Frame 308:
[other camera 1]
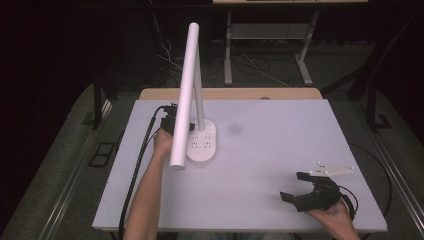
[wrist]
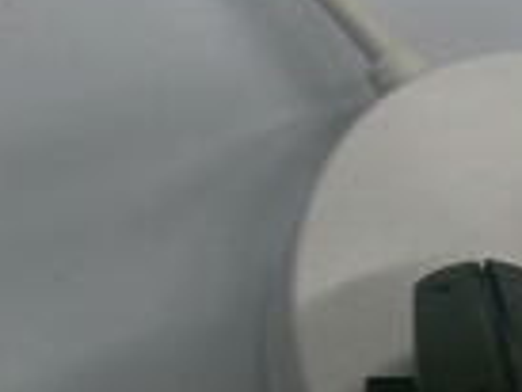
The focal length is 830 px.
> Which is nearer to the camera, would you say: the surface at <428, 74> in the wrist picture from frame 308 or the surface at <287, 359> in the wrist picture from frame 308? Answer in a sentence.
The surface at <287, 359> in the wrist picture from frame 308 is closest.
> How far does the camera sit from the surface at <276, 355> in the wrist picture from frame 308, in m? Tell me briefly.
Approximately 0.120m.
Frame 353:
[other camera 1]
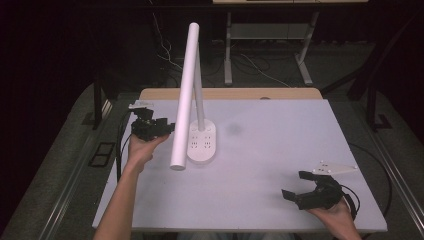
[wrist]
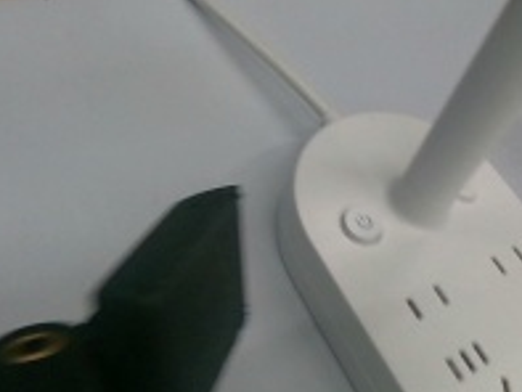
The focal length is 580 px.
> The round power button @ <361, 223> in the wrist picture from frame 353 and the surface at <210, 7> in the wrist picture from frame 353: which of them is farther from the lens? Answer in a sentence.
It would be the surface at <210, 7> in the wrist picture from frame 353.
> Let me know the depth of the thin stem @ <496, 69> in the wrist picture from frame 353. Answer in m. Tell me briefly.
0.157m, roughly.
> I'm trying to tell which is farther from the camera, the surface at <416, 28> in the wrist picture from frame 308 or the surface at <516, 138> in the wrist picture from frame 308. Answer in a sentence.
I'd go with the surface at <416, 28> in the wrist picture from frame 308.
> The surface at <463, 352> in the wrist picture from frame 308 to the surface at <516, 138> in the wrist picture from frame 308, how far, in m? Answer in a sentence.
It comes to 0.058m.
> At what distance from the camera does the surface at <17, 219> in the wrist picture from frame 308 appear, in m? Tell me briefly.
Looks like 0.144m.
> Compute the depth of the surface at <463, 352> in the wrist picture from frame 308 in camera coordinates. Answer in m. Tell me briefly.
0.079m, roughly.
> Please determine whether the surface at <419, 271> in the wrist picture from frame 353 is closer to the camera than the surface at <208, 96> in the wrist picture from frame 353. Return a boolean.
True
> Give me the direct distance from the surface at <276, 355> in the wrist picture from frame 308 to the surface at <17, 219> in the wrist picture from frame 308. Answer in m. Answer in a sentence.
My estimate is 0.051m.
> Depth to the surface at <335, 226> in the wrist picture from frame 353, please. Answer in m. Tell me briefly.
About 0.209m.
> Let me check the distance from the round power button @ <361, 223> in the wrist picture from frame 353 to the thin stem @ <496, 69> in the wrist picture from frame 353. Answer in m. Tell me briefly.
Looks like 0.076m.
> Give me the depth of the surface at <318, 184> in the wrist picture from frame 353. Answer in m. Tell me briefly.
Somewhere near 0.219m.
